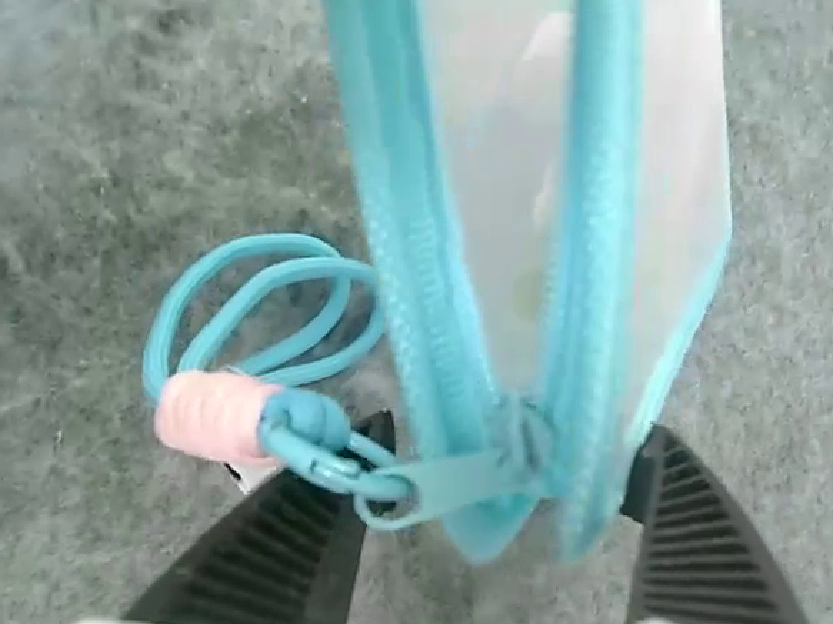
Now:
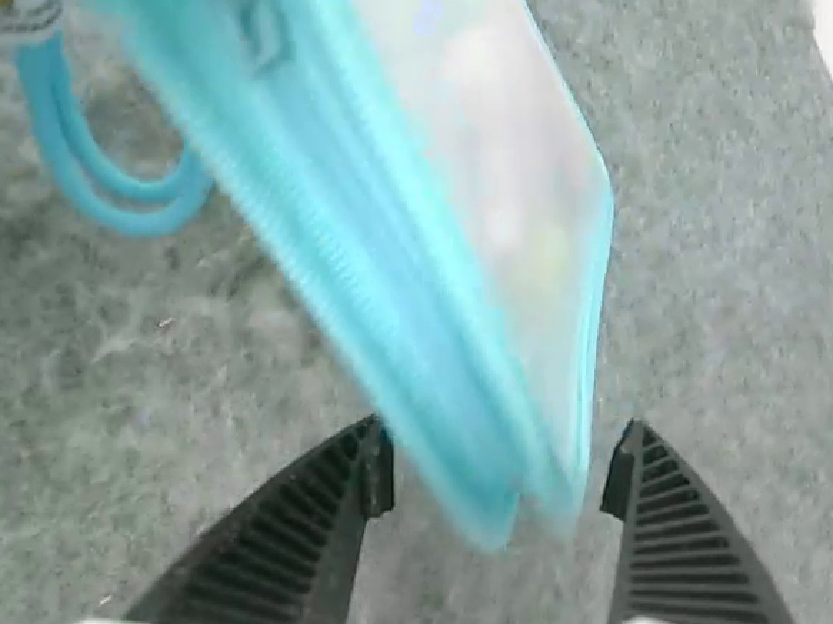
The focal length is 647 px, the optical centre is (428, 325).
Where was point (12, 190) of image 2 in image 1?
[152, 197]
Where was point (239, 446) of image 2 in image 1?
hidden
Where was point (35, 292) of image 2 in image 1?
[155, 306]
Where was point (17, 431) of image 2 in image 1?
[111, 451]
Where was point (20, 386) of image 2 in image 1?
[123, 403]
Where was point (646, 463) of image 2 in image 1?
on the gripper
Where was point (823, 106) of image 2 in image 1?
out of view
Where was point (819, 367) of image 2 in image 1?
out of view
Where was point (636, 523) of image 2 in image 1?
on the gripper
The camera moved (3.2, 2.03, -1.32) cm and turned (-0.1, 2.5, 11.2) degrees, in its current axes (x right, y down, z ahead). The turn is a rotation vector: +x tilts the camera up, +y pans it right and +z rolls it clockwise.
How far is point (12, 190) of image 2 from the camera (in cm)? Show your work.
Same point in image 1: (152, 197)
Lens distortion: small
With the camera's turn undone = (152, 197) rotated by (0.1, -2.5, -11.2) degrees = (98, 253)
Disparity in x = 98 - 12 = 86 px
Pixels from centre = 98 - 428 = -330 px
Depth = (focal length × move right - pixels from centre × move ahead) / disparity = (647 × 3.2 - (-330) × (-1.32)) / 86 = (2070.4 - 435.6) / 86 = 1634.8 / 86 = 19.0 cm
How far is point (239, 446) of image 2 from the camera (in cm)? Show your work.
Same point in image 1: hidden, so can't triangulate
Depth ≈ 21.3 cm
